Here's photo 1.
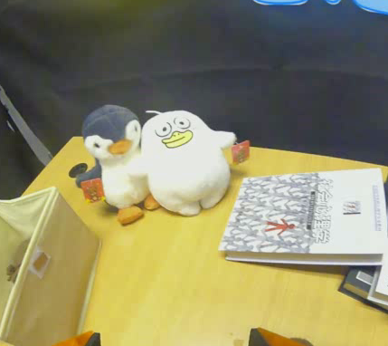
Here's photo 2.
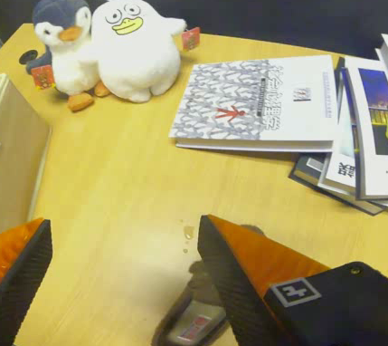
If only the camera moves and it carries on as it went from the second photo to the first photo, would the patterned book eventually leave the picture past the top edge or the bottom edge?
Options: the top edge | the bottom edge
the bottom edge
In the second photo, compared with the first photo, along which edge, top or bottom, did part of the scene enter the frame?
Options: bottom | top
bottom
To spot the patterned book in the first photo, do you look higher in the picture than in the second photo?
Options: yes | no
no
